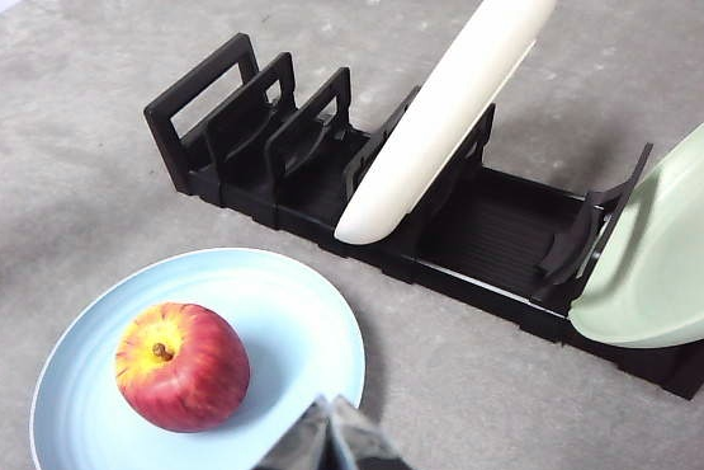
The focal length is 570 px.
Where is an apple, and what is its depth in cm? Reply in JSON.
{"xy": [180, 361], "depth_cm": 29.5}
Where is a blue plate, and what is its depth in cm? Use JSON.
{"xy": [109, 466], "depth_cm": 33.4}
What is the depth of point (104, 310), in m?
0.38
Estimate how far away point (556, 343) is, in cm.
35.7
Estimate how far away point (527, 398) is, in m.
0.34
